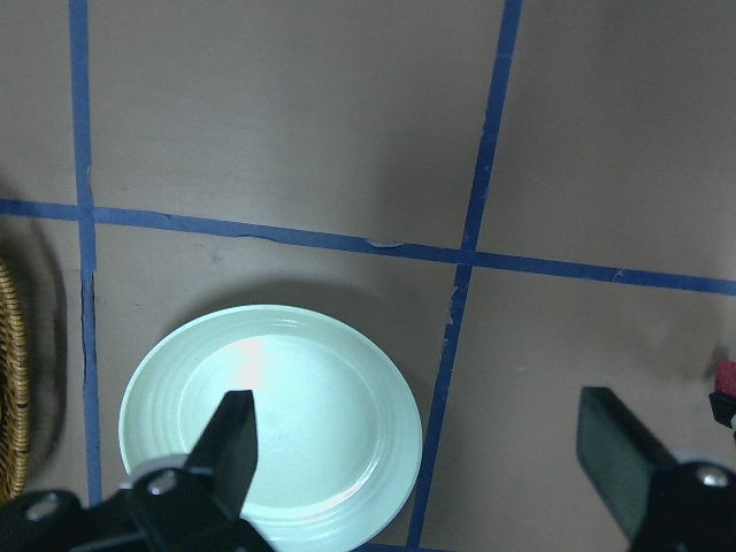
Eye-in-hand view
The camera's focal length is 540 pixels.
the plate at <338, 424> target offset from the jaw tips: 42 millimetres left; 106 millimetres down; 190 millimetres forward
